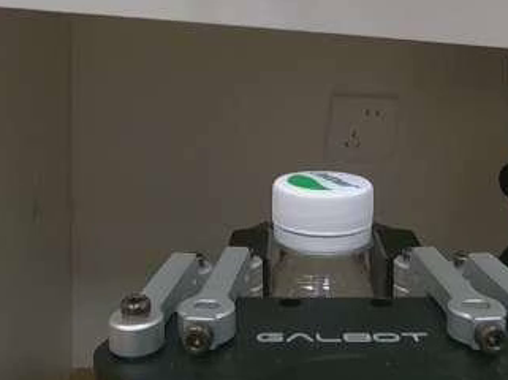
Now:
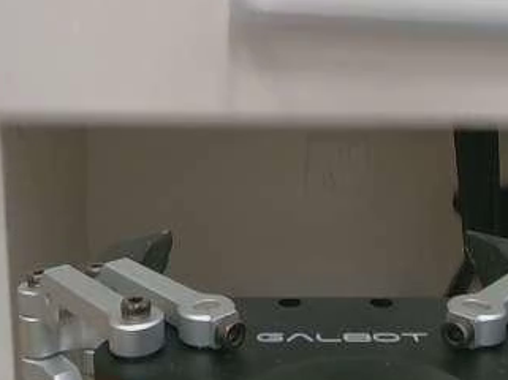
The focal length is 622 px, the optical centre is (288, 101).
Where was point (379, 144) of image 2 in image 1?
[412, 106]
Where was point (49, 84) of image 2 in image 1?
out of view
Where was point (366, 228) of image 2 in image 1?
[390, 201]
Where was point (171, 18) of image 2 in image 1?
out of view
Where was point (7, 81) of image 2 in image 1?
out of view
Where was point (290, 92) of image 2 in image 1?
out of view
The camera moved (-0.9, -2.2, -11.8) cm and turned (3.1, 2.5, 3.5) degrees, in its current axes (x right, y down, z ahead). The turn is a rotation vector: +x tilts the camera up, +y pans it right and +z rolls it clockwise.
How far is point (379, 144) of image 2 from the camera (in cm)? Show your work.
Same point in image 1: (412, 106)
Lens distortion: small
Corrected for the turn = (412, 106) rotated by (-3.1, -2.5, -3.5) degrees = (385, 133)
Disparity in y = 133 - 144 = -11 px
Pixels from centre = 133 - 101 = 32 px
Depth = (focal length * move down - pixels from centre * move ahead) / disparity = (622 * (-2.2) - 32 * (-11.8)) / (-11) = (-1368.4 - (-377.6)) / (-11) = -990.8 / (-11) = 90.1 cm
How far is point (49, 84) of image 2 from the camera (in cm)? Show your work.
Same point in image 1: out of view, so can't triangulate
Depth: about 30.2 cm
